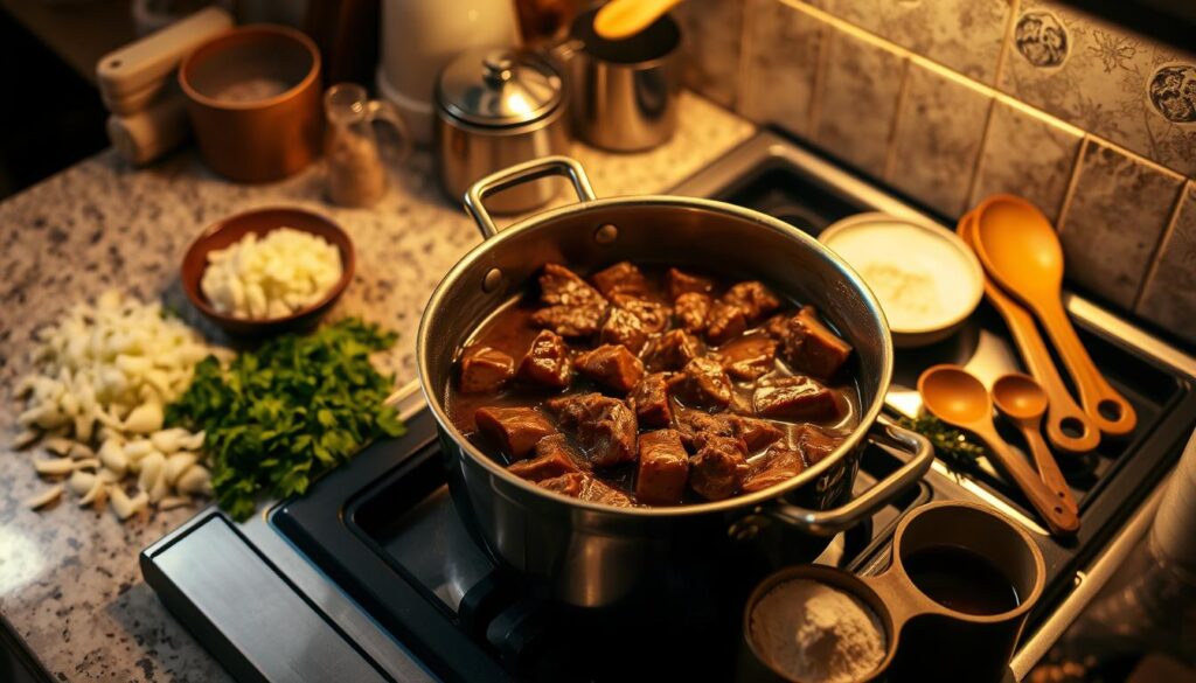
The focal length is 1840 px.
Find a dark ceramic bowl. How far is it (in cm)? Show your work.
Position in the image: (262, 228)
Endpoints: (182, 279), (352, 253)
Apparent span = sqrt((352 - 182)**2 + (279 - 253)**2) = 172 px
Real span ~ 12.0 cm
Depth = focal length * real span / apparent span = 1840 * 12.0 / 172 = 128.4 cm
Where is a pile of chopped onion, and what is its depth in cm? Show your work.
Position in the image: (112, 406)
Endpoints: (101, 297), (127, 517)
Apparent span = sqrt((127 - 101)**2 + (517 - 297)**2) = 222 px
Real span ~ 14.4 cm
Depth = focal length * real span / apparent span = 1840 * 14.4 / 222 = 119.4 cm
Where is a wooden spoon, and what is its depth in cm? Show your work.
Position in the image: (1040, 367)
Endpoints: (962, 217), (1085, 452)
Apparent span = sqrt((1085 - 962)**2 + (452 - 217)**2) = 265 px
Real span ~ 16.9 cm
Depth = focal length * real span / apparent span = 1840 * 16.9 / 265 = 117.3 cm
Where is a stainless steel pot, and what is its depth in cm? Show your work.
Position in the image: (649, 534)
Endpoints: (428, 307), (911, 483)
Apparent span = sqrt((911 - 428)**2 + (483 - 307)**2) = 514 px
Real span ~ 28.8 cm
Depth = focal length * real span / apparent span = 1840 * 28.8 / 514 = 103.1 cm
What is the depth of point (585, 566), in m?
0.99
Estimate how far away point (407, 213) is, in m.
1.36
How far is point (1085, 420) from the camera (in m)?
1.16
